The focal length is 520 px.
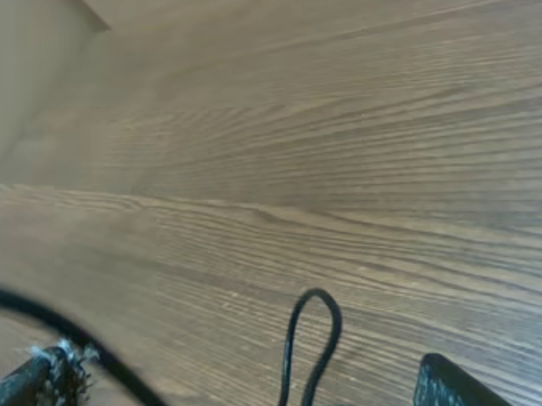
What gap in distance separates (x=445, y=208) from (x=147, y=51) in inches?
24.50

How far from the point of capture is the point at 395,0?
518 millimetres

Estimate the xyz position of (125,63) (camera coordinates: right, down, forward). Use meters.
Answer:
(-0.245, -0.236, 0.859)

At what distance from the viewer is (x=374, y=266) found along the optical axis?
0.363 metres

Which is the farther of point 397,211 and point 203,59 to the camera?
point 203,59

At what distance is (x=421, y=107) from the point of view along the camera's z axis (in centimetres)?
42.0

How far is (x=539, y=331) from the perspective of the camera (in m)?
0.282

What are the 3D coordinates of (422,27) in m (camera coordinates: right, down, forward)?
(0.139, -0.161, 0.474)

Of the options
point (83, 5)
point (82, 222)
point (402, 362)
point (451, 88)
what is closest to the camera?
point (402, 362)

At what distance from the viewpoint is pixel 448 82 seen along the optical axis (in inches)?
16.45

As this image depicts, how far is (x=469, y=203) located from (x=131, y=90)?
1.894 ft

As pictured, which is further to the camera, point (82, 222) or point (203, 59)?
point (203, 59)

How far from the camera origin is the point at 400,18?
500mm

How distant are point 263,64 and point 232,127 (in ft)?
0.305

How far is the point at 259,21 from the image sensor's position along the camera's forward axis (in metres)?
0.664

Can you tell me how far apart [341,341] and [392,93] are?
0.719 feet

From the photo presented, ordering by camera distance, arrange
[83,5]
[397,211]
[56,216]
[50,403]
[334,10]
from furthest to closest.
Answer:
1. [83,5]
2. [56,216]
3. [334,10]
4. [397,211]
5. [50,403]

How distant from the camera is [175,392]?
0.402m

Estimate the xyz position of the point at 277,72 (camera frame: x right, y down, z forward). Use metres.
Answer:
(0.007, -0.144, 0.570)

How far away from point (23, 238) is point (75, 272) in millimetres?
180

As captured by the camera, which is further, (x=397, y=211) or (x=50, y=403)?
(x=397, y=211)

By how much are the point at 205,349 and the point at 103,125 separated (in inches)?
18.49

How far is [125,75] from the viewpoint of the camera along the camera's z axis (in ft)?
2.711
